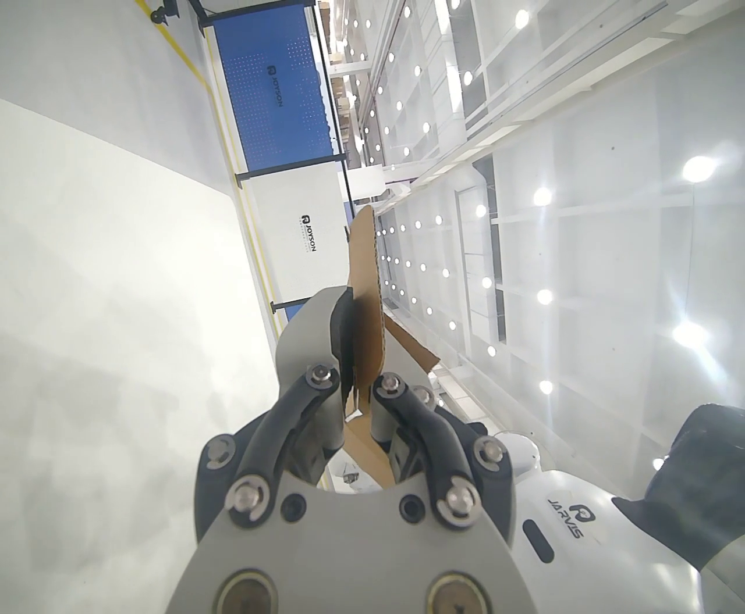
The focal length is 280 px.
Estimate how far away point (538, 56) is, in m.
3.26
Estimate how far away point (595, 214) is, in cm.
357.3
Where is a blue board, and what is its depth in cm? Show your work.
Pixel: (272, 79)
Opposite edges: (230, 97), (319, 77)
Size in the image = √((319 - 230)² + (97 - 77)²) = 91 px
Actual size ≈ 94.5 cm
Distance = focal length · actual size / size in the image = 280 · 94.5 / 91 = 290.8 cm
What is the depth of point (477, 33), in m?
3.91
